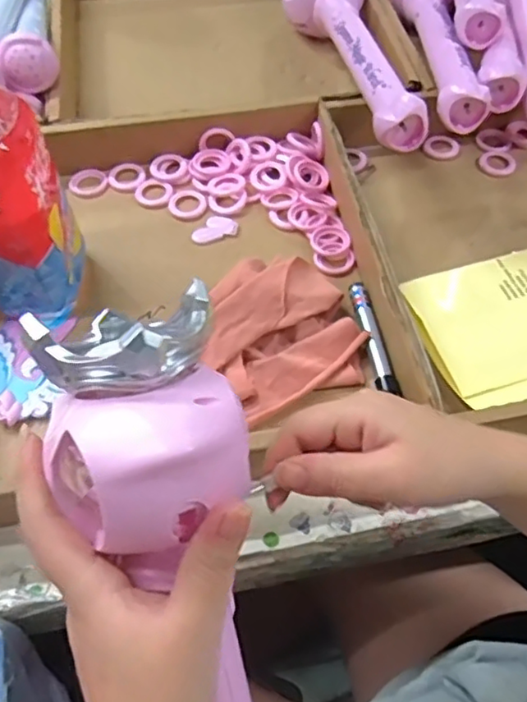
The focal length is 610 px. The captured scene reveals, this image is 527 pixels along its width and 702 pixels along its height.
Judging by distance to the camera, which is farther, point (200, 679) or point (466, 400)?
point (466, 400)

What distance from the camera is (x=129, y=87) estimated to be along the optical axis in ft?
2.352

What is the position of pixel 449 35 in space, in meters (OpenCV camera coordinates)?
(0.193, -0.325, 0.618)

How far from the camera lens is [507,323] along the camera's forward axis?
50.8cm

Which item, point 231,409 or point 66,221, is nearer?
point 231,409

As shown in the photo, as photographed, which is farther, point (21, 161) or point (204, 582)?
point (21, 161)

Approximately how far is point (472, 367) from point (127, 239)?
0.334 metres

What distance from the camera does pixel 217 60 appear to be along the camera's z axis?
2.471ft

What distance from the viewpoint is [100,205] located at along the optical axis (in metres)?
0.610

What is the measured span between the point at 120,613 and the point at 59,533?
0.040m

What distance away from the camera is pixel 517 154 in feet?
2.082

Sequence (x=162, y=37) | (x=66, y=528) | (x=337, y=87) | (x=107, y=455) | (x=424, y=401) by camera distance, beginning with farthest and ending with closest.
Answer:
(x=162, y=37) > (x=337, y=87) > (x=424, y=401) > (x=66, y=528) > (x=107, y=455)

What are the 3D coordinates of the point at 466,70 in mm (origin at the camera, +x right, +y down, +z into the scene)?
(194, -267, 570)

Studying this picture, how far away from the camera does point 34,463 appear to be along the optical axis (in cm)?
26.1

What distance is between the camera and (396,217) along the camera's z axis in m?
0.584

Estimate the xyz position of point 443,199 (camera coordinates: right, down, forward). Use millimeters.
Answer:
(182, -152, 603)

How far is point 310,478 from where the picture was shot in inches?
11.61

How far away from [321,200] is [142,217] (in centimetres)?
17.4

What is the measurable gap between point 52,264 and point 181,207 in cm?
16.5

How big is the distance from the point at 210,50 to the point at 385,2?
0.219m

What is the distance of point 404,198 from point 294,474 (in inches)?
15.42

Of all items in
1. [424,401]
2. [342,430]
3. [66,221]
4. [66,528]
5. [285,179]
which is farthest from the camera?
[285,179]

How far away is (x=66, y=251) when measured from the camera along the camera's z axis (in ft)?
1.669
